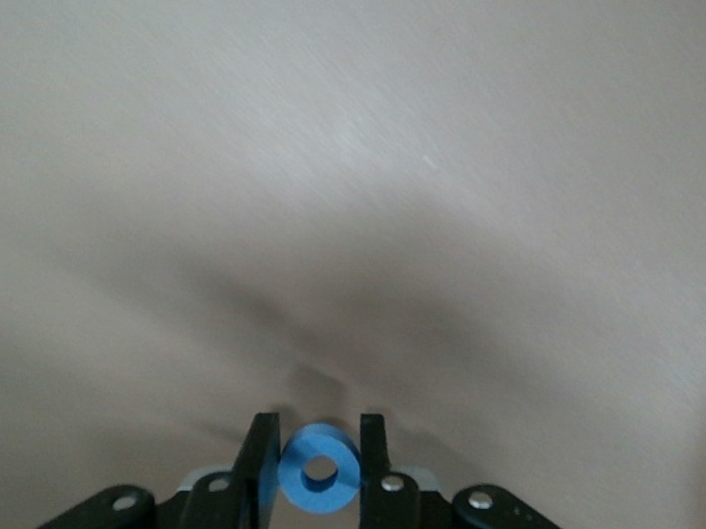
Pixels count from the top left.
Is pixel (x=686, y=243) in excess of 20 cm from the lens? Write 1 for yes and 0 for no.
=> 0
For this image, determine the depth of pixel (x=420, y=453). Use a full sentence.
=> The camera sees pixel (x=420, y=453) at a depth of 17.5 cm.
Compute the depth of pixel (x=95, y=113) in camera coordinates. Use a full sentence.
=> Pixel (x=95, y=113) lies at roughly 16.1 cm from the camera.
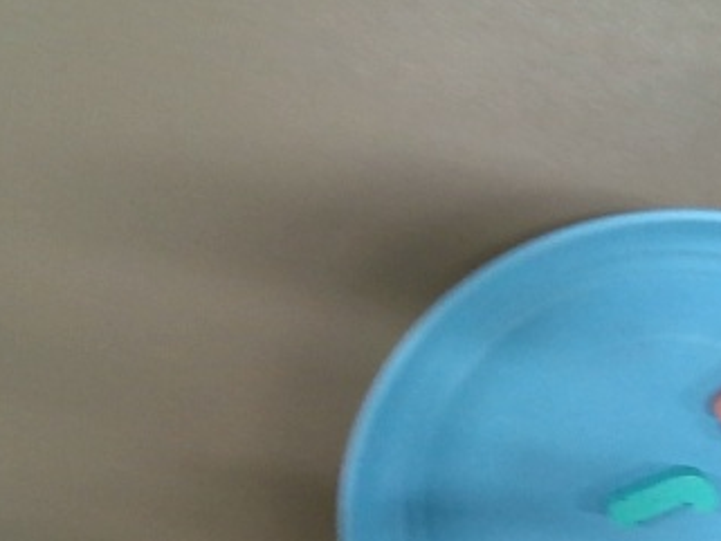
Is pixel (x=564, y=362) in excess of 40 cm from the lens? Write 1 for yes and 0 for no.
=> 0
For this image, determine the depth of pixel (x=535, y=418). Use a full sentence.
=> The camera sees pixel (x=535, y=418) at a depth of 26.3 cm.
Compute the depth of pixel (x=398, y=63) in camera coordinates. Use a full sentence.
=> Pixel (x=398, y=63) lies at roughly 26.2 cm from the camera.
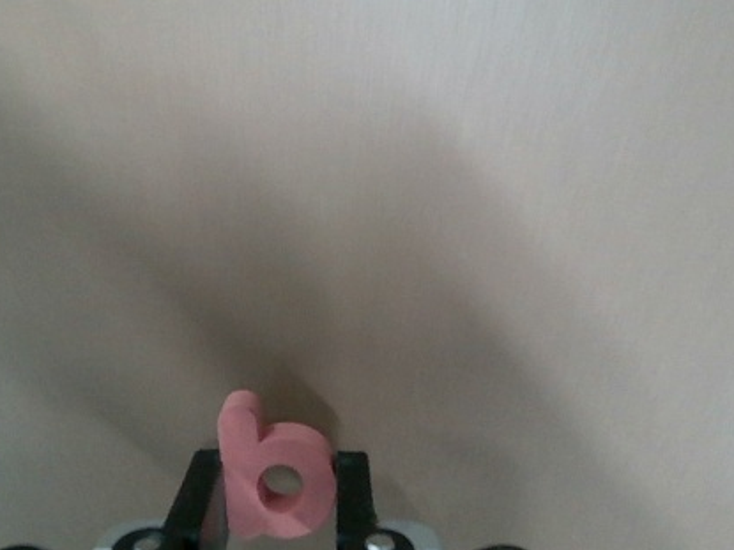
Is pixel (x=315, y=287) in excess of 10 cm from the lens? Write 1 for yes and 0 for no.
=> 1
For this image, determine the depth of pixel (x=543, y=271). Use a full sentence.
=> The camera sees pixel (x=543, y=271) at a depth of 15.6 cm.
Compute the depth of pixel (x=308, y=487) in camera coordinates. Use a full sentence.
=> Pixel (x=308, y=487) lies at roughly 15.2 cm from the camera.
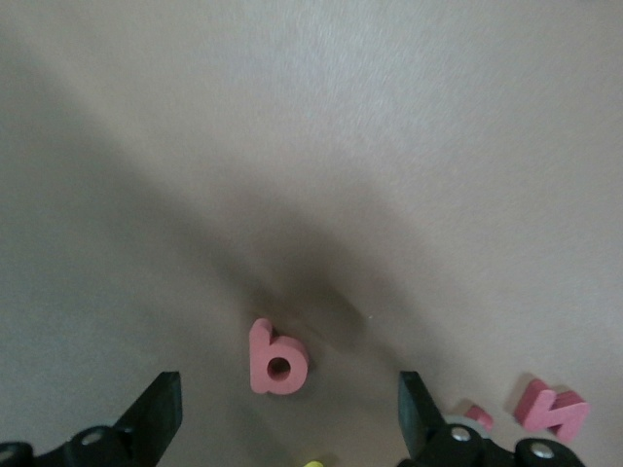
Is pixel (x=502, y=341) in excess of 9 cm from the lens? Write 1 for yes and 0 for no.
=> 1
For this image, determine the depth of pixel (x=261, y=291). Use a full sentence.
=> The camera sees pixel (x=261, y=291) at a depth of 16.2 cm.
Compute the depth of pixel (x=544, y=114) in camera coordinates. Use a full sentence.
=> Pixel (x=544, y=114) lies at roughly 14.5 cm from the camera.
